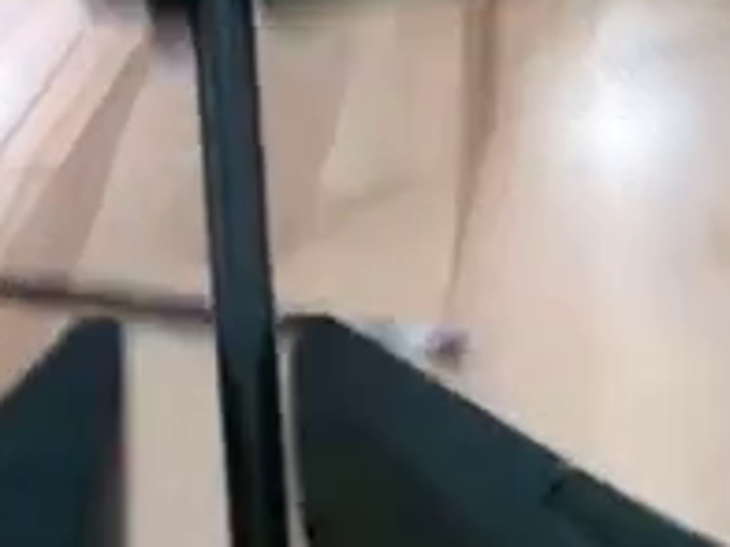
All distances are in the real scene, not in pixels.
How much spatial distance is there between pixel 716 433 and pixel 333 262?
117 millimetres

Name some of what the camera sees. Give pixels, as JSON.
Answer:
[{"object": "thin black makeup brush", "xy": [217, 236]}]

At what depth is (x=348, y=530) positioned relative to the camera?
91 millimetres

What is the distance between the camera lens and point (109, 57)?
19.24 inches

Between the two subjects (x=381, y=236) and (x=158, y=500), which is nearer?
(x=158, y=500)

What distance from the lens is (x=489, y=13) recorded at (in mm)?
519

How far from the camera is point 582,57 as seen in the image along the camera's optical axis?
48.7 cm

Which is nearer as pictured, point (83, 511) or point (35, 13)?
point (83, 511)

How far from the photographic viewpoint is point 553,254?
38.4 centimetres

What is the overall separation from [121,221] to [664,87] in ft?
0.68

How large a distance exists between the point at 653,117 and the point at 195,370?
0.20 metres

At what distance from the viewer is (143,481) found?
11.98 inches

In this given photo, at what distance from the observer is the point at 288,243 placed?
38.7 cm

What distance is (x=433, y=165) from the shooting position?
0.42 m

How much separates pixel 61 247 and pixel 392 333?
11.1cm

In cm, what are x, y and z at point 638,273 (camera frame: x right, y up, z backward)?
(7.7, 0.1, -37.8)

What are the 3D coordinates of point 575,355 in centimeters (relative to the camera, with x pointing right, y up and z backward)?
(5.4, -2.1, -34.8)

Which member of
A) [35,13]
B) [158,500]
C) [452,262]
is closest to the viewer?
[158,500]
